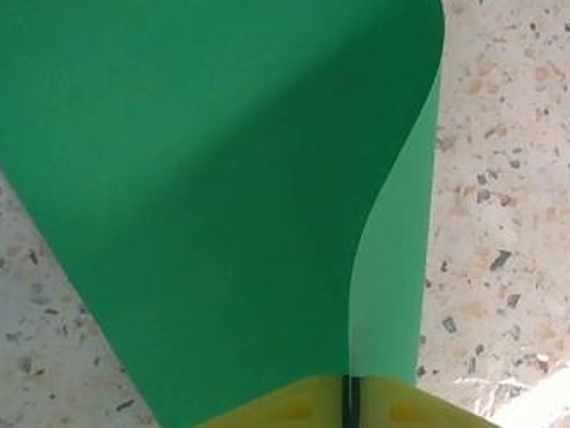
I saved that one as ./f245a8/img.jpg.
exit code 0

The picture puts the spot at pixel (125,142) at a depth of 14 cm.
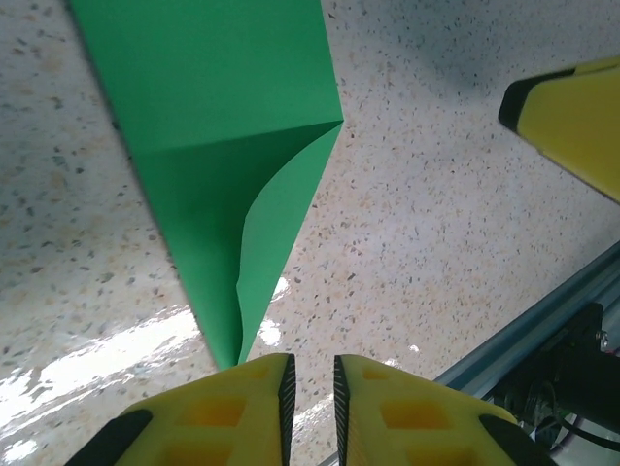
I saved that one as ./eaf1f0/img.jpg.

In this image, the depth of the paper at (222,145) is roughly 15 cm.
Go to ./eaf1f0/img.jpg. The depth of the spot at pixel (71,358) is 13 cm.
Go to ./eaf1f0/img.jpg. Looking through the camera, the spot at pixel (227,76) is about 15 cm away.
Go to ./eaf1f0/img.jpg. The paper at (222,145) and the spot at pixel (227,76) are 3 cm apart.
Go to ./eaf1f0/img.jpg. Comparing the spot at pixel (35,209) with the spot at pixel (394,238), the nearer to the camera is the spot at pixel (35,209).
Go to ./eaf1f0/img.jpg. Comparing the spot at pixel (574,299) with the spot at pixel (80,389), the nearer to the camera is the spot at pixel (80,389).
